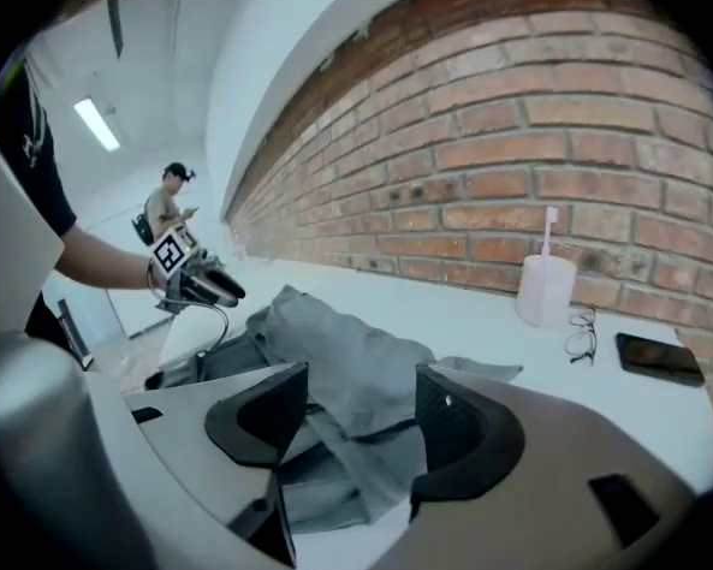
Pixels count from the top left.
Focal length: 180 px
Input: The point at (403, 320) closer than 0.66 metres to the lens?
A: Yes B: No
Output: A
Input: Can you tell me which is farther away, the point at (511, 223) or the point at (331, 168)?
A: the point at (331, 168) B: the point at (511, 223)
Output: A
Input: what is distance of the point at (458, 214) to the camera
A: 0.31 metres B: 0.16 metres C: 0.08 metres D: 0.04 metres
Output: A
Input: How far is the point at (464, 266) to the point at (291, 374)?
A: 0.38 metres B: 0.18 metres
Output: A
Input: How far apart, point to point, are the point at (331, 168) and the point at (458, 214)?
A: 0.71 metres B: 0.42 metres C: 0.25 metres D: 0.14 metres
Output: B
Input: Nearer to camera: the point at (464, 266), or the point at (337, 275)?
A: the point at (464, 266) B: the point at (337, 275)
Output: A
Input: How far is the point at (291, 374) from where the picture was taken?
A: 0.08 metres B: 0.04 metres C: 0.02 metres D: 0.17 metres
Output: A
